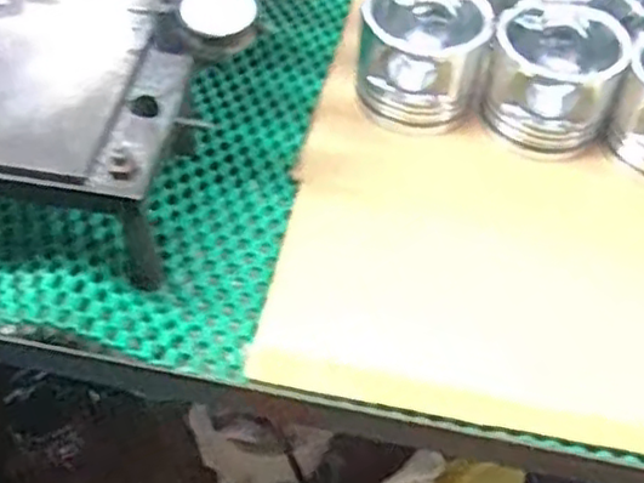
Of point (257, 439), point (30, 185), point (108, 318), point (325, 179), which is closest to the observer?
point (30, 185)

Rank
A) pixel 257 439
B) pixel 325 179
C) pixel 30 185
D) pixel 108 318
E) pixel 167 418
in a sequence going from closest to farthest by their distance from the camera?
pixel 30 185, pixel 108 318, pixel 325 179, pixel 257 439, pixel 167 418

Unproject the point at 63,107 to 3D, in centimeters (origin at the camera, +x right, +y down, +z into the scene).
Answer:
(-18.1, -9.4, 56.0)

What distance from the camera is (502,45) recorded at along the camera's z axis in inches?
27.18

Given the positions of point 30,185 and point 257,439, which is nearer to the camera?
point 30,185

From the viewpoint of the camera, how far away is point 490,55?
2.299 ft

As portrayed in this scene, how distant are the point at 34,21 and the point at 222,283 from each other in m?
0.250

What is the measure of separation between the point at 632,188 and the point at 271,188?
0.344 meters

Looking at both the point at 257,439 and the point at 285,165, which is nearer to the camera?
the point at 285,165

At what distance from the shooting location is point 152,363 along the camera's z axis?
578 mm

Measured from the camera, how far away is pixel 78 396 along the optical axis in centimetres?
95.4

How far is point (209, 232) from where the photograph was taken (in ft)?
2.195

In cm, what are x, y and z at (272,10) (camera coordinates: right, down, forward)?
(-5.5, -25.7, 88.2)

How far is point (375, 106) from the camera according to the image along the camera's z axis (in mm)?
747

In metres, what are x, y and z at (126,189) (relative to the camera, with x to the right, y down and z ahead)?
(-0.126, -0.033, 0.518)

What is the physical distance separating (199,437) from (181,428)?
100 millimetres

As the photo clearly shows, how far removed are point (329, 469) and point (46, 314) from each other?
507 millimetres

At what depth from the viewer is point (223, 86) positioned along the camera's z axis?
0.754 meters

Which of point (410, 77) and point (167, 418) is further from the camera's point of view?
point (167, 418)

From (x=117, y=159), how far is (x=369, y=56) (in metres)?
0.282

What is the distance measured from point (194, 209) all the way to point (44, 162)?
171mm

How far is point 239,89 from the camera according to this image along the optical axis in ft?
2.507

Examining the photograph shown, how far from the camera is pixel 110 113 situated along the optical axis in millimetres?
548
